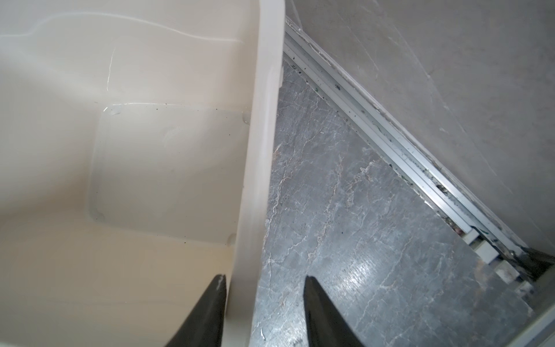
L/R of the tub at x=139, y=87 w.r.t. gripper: left
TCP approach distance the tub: 206 millimetres
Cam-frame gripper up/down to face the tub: up
